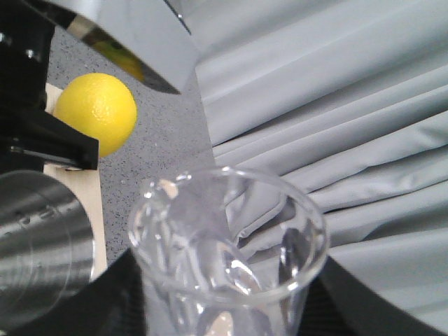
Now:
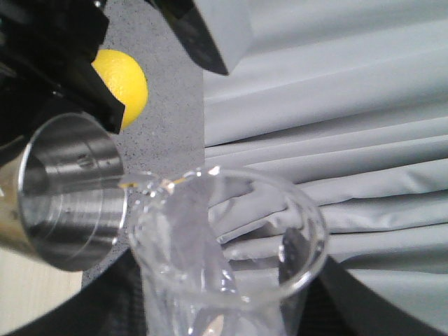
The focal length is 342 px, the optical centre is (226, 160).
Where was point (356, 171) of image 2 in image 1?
[367, 138]
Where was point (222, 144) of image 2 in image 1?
[229, 140]
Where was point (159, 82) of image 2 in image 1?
[153, 93]
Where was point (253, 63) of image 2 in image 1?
[243, 53]
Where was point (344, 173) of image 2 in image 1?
[356, 144]
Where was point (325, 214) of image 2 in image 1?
[343, 188]
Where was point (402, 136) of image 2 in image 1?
[407, 93]
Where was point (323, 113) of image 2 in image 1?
[322, 88]
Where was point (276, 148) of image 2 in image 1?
[282, 133]
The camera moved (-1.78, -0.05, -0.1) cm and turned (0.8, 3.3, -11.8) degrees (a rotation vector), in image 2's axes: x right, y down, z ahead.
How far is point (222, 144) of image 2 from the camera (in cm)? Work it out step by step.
Same point in image 1: (229, 140)
Lens distortion: small
Corrected for the turn = (229, 140) rotated by (-0.8, -3.3, 11.8) degrees = (213, 144)
Disparity in x = 213 - 222 = -9 px, too small to triangulate
Estimated depth ≈ 67.1 cm
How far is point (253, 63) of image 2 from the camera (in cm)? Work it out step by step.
Same point in image 1: (243, 53)
Lens distortion: small
Corrected for the turn = (243, 53) rotated by (-0.8, -3.3, 11.8) degrees = (244, 62)
Disparity in x = 244 - 253 = -9 px, too small to triangulate
Estimated depth ≈ 71.7 cm
